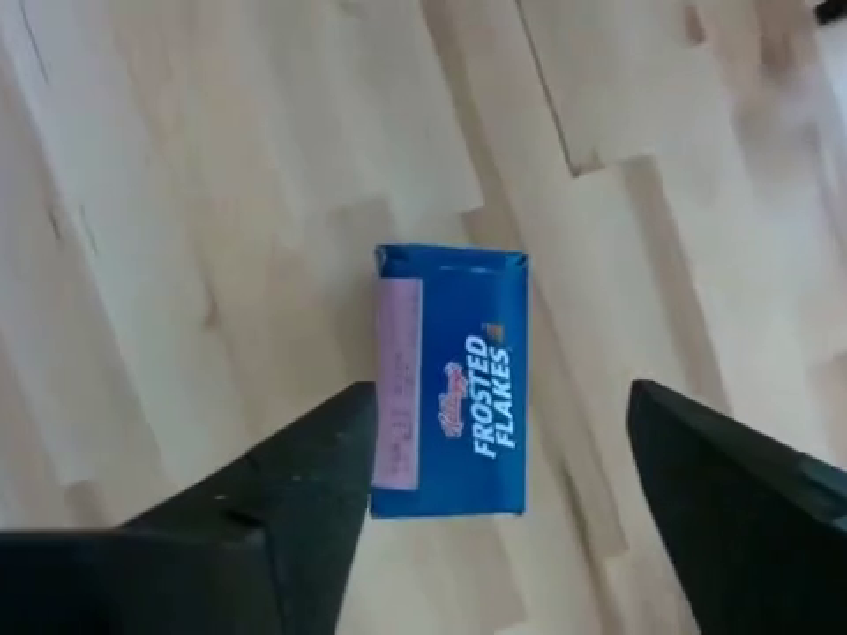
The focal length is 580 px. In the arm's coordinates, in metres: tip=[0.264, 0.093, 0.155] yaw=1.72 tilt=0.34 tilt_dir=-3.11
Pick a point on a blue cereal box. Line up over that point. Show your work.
Blue cereal box: at (452, 320)
Going straight down, the gripper lands at: (497, 380)
Offset right in the picture: about -0.012 m
Offset up in the picture: about 0.016 m
Picture right, in the arm's axes = (cos(yaw), sin(yaw)) = (cos(1.72), sin(1.72)) = (-0.149, 0.989)
Picture up, in the arm's axes = (-sin(yaw), cos(yaw)) = (-0.989, -0.149)
Move = offset right * picture right + offset up * picture up = -0.012 * (-0.149, 0.989) + 0.016 * (-0.989, -0.149) = (-0.014, -0.014) m
Goal = tip + move = (0.264, 0.093) + (-0.014, -0.014) = (0.250, 0.079) m
Distance to move = sqrt((-0.014)^2 + (-0.014)^2) = 0.01980 m
Lined up before the move (within 0.02 m)? 0.01980 < 0.02, so yes
